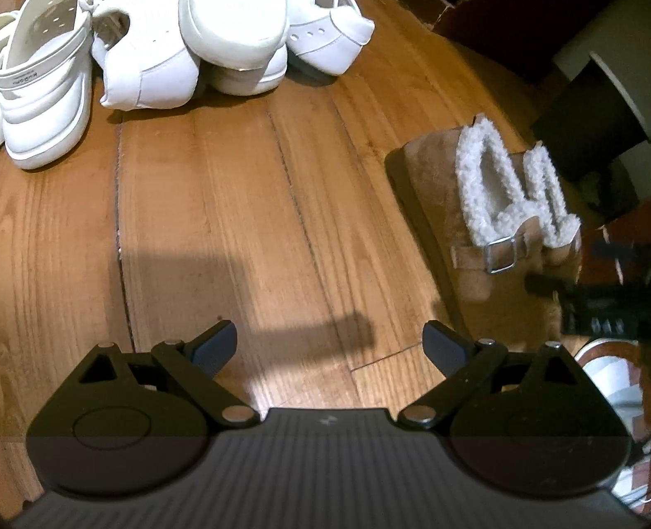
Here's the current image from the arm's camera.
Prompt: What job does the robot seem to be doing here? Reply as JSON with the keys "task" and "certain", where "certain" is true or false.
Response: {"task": "picking up or tidying footwear", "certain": false}

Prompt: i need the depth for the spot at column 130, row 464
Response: about 4.0 cm

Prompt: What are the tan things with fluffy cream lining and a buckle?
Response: Fleece-lined slip-on shoes

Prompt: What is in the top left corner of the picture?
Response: It's a white clog-style shoe, right beside some others.

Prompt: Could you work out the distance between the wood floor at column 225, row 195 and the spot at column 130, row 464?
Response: about 19.9 cm

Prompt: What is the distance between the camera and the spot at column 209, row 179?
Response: about 21.4 cm

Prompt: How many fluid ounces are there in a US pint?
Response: There are 16 US fluid ounces in a US pint.

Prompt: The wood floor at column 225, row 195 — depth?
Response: about 21.5 cm

